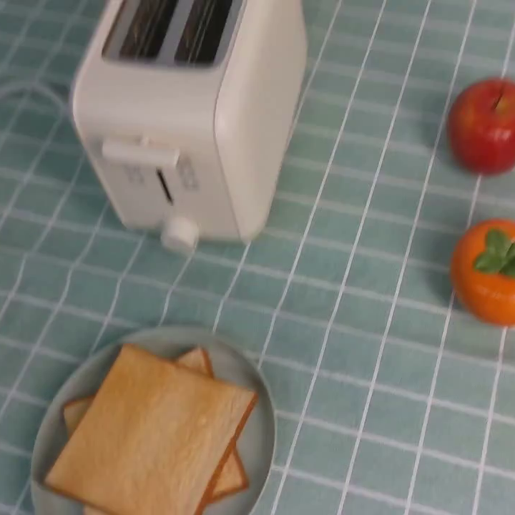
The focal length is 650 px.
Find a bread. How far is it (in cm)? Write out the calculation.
Location: (141, 460)
Edges: (87, 409), (219, 472)
Span in pixels = sqrt((219 - 87)^2 + (472 - 409)^2) = 146 px
Real span ≈ 11.1 cm
Distance = focal length * real span / span in pixels = 650 * 11.1 / 146 = 49.4 cm
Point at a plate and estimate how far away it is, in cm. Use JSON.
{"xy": [167, 342], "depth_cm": 52.5}
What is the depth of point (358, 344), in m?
0.517
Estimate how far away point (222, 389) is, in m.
0.484
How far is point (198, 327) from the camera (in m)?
0.535
